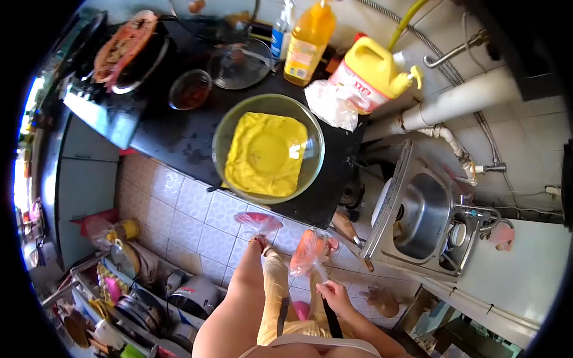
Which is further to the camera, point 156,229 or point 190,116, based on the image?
point 156,229

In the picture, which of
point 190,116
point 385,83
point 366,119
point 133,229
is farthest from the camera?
point 133,229

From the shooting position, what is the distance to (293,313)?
593 millimetres

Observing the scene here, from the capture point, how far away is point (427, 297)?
62.54 inches

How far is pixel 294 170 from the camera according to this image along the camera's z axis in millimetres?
450

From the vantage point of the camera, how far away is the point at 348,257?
1.313 m

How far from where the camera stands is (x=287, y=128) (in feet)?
1.451

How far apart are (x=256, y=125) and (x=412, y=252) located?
29.88 inches

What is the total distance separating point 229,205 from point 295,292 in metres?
0.820

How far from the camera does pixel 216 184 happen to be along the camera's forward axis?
0.438m

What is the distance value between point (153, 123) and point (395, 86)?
0.637m

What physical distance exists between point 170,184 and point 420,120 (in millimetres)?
1400

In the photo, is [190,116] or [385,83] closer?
[385,83]

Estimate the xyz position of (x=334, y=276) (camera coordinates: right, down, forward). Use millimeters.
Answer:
(286, 690, 1270)

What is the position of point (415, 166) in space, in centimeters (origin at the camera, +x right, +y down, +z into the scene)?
(40.8, -6.7, 54.1)

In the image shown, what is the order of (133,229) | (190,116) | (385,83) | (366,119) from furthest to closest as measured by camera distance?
(133,229)
(366,119)
(190,116)
(385,83)

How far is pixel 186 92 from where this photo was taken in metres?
0.398

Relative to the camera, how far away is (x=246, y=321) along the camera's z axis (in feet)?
0.837

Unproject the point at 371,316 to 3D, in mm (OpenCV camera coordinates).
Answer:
(732, 1281, 1357)

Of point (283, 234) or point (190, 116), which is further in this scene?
point (283, 234)

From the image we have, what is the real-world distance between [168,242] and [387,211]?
1390mm

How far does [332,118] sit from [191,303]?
1.388 m

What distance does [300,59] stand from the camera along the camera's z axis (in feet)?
1.093
